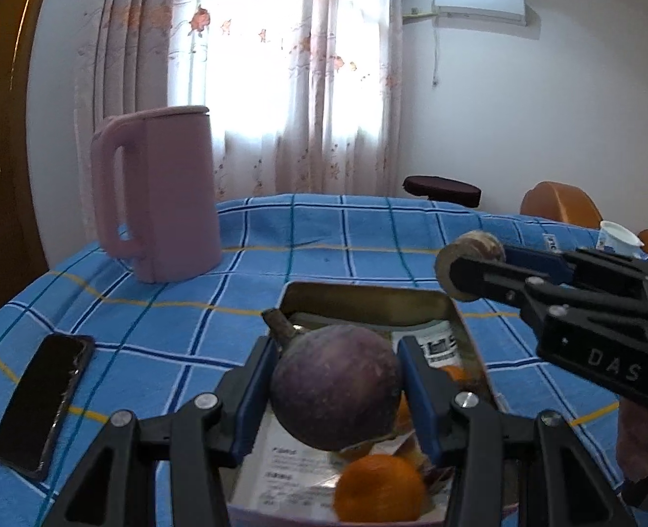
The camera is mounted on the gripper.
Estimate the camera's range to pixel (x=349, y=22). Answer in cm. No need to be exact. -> 145 cm
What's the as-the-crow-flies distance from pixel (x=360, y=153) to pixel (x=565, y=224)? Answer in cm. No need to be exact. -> 177 cm
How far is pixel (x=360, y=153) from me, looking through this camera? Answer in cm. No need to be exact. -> 206 cm
